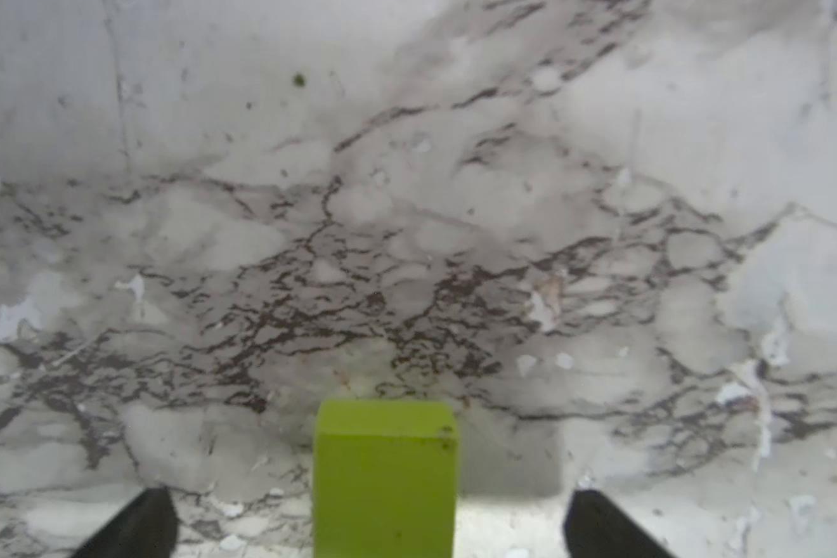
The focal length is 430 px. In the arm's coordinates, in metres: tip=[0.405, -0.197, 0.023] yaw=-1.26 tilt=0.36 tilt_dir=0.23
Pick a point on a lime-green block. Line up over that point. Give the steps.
Lime-green block: at (382, 524)
Where the gripper would land: (368, 507)
Error right in the picture: about 0.003 m
Error up in the picture: about 0.001 m
Picture right, in the arm's axes = (cos(yaw), sin(yaw)) = (cos(-1.26), sin(-1.26)) = (0.306, -0.952)
Picture up, in the arm's axes = (-sin(yaw), cos(yaw)) = (0.952, 0.306)
Move = error right * picture right + error up * picture up = 0.003 * (0.306, -0.952) + 0.001 * (0.952, 0.306) = (0.002, -0.003) m
Target = tip + move = (0.405, -0.197) + (0.002, -0.003) = (0.407, -0.200) m
Length of the move = sqrt(0.002^2 + (-0.003)^2) = 0.004 m
Lined up to begin with (within 0.02 m)? 0.004 < 0.02, so yes
